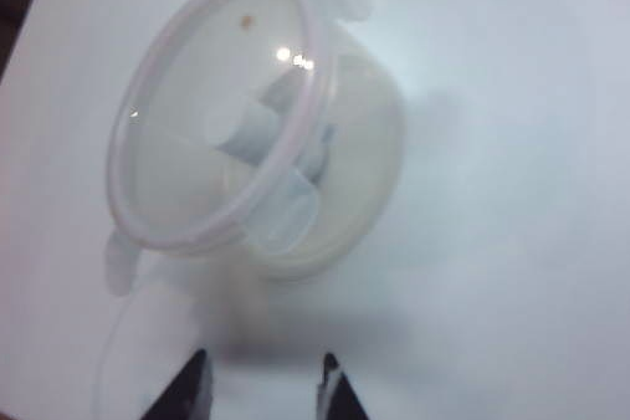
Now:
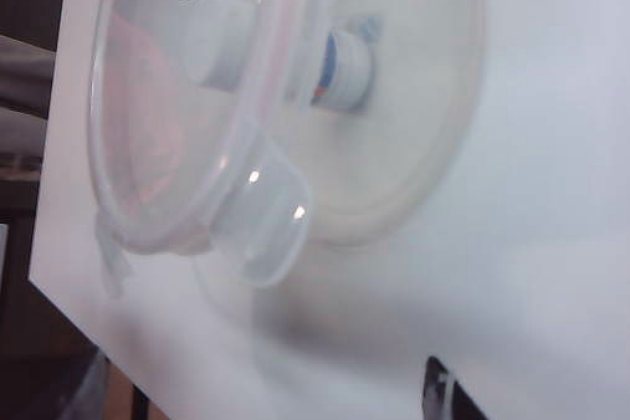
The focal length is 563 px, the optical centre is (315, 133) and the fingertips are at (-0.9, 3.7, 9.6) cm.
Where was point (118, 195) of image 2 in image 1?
[138, 215]
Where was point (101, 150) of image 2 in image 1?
[118, 179]
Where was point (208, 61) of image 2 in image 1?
[227, 131]
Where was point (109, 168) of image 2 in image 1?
[129, 194]
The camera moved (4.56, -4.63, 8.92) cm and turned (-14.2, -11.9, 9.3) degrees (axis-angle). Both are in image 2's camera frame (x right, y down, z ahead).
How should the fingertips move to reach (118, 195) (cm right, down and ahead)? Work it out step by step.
In image 1: (138, 215)
Lens distortion: small
Without the rotation = (138, 215) rotated by (14.2, 11.9, -9.3) degrees = (265, 91)
Parallax in x = 265 − 118 = 147 px
Pixels from centre = 265 − 315 = -50 px
Depth = (focal length × move right − pixels from centre × move ahead) ÷ parallax = (563 × 4.56 − (-50) × 8.92) ÷ 147 = (2567.28 − (-446)) ÷ 147 = 3013.28 ÷ 147 = 20.5 cm
Right of the camera = (x − centre x) × depth ÷ focal length = (118 − 315) × 20.5 ÷ 563 = -7.2 cm
Down from the camera = (y − centre y) × depth ÷ focal length = (195 − 133) × 20.5 ÷ 563 = 2.3 cm
From the fingertips = (right, down, depth) − fingertips = (-7.2, 2.3, 20.5) − (-0.9, 3.7, 9.6) = (-6.3, -1.4, 10.9) cm
If I closed now, would that point be between the fingertips? no
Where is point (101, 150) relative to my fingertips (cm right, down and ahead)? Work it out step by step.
In image 1: (118, 179)
Lens distortion: small
Without the rotation = (118, 179) rotated by (14.2, 11.9, -9.3) degrees = (240, 61)
Parallax in x = 240 − 101 = 139 px
Pixels from centre = 240 − 315 = -75 px
Depth = (focal length × move right − pixels from centre × move ahead) ÷ parallax = (563 × 4.56 − (-75) × 8.92) ÷ 139 = (2567.28 − (-669)) ÷ 139 = 3236.28 ÷ 139 = 23.3 cm
Right of the camera = (x − centre x) × depth ÷ focal length = (101 − 315) × 23.3 ÷ 563 = -8.9 cm
Down from the camera = (y − centre y) × depth ÷ focal length = (150 − 133) × 23.3 ÷ 563 = 0.7 cm
From the fingertips = (right, down, depth) − fingertips = (-8.9, 0.7, 23.3) − (-0.9, 3.7, 9.6) = (-8.0, -3.0, 13.7) cm
If I closed now, would that point be between the fingertips? no
